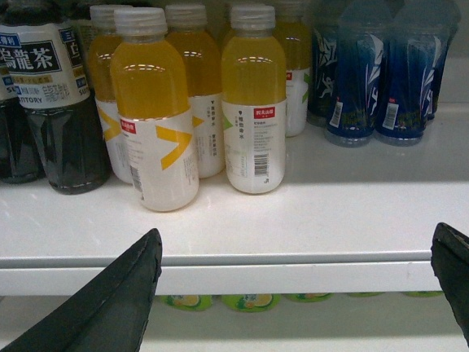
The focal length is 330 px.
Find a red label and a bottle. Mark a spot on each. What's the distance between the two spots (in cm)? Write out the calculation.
Red label: at (261, 112), depth ≈ 30.7 cm
Bottle: at (254, 62), depth ≈ 29.4 cm
Gap across the image ≈ 4.4 cm
Depth gap = 30.7 − 29.4 = 1.3 cm
Total distance = √(gap across the image² + depth gap²) = √(4.4² + 1.3²) = 4.6 cm
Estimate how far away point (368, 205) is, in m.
0.342
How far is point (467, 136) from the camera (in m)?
0.482
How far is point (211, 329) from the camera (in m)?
0.481
